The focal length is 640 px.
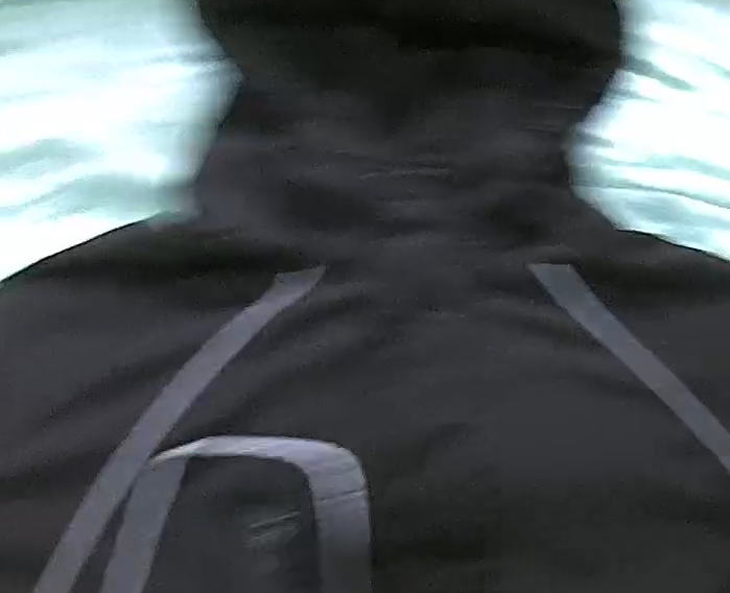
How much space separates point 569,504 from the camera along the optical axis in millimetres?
221

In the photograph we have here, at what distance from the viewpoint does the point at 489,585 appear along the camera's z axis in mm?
201

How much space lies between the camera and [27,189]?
0.352 m

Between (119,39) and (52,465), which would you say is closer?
(52,465)

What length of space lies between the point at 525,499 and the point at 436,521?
35mm

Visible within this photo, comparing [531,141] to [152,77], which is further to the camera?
[152,77]

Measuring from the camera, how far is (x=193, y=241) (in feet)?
0.937

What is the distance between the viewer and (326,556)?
0.209m

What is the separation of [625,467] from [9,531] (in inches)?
9.43

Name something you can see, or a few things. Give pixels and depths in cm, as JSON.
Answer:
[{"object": "large black hooded jacket", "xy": [468, 433], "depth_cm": 24.1}]

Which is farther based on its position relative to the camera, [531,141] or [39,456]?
[531,141]

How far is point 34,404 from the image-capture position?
23.3 centimetres

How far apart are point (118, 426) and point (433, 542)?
12.8cm

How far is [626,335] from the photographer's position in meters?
0.279

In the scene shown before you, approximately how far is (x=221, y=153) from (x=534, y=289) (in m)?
0.170

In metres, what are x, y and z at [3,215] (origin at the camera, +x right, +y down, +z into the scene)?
(-0.214, -0.060, 0.340)

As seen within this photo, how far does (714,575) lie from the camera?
0.200m

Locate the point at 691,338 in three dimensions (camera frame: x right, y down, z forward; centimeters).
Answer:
(15.5, 1.5, 28.1)
